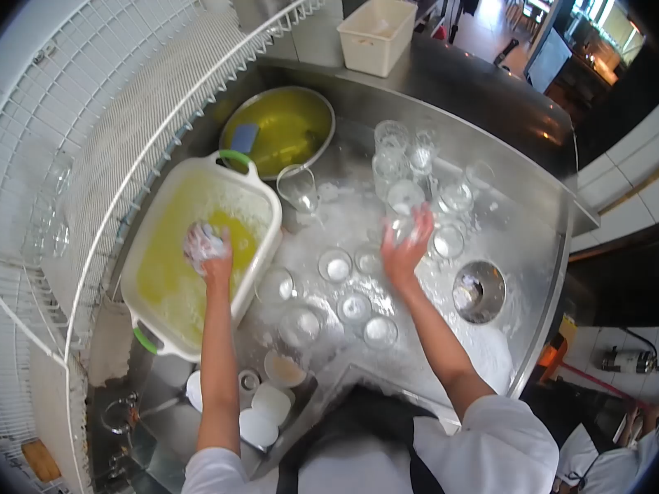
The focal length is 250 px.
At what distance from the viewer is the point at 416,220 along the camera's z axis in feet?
1.40

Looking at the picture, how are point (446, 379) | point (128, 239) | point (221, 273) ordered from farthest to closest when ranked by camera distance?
point (128, 239) > point (221, 273) > point (446, 379)

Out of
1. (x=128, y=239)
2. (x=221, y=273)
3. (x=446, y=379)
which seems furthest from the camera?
(x=128, y=239)

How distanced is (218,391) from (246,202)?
0.40 meters

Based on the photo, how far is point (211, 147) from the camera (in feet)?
2.11

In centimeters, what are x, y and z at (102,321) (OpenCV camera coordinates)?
(-66.1, 21.2, 48.5)

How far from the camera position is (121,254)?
0.52 m

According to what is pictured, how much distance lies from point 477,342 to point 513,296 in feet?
0.59

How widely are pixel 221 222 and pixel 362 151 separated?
1.800ft

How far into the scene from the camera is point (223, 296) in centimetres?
46.7

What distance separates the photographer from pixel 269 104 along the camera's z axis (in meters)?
0.67

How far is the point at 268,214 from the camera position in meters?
0.54

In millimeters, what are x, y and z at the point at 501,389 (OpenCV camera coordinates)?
(522, 421, 537)

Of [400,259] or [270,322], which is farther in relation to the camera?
[270,322]

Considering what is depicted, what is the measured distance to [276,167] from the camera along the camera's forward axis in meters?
0.69

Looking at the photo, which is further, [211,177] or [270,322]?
[270,322]

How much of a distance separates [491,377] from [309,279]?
606 mm

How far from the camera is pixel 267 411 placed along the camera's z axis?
0.84 metres

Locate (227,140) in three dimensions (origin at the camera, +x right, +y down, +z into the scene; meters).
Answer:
(-0.297, -0.317, 0.656)

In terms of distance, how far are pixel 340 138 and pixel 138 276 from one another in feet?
2.55

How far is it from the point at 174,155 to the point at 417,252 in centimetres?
64.7

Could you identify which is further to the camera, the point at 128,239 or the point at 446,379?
the point at 128,239

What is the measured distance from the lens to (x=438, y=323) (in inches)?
17.07
